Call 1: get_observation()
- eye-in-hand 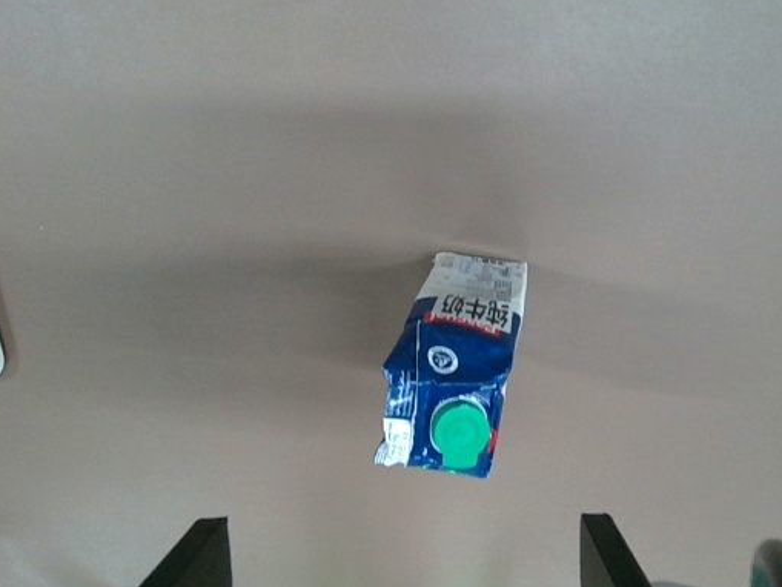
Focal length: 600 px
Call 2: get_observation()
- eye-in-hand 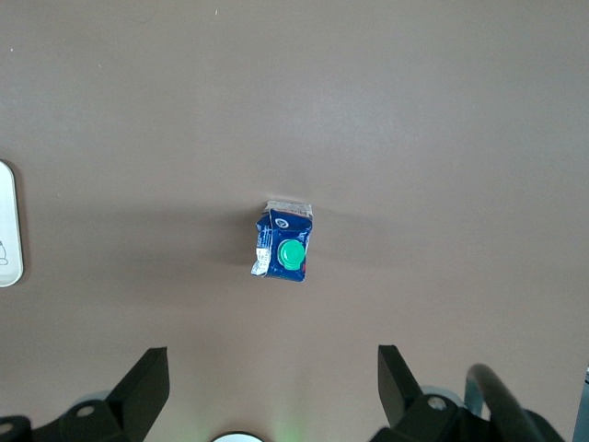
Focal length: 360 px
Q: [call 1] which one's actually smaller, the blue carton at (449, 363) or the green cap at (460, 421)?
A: green cap
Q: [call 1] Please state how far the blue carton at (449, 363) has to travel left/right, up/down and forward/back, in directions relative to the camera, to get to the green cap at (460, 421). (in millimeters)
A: 6 right, 30 down, 11 back
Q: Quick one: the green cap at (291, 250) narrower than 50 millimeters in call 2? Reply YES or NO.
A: YES
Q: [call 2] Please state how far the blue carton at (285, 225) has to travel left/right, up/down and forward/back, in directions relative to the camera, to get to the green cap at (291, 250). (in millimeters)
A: 7 right, 30 down, 15 back
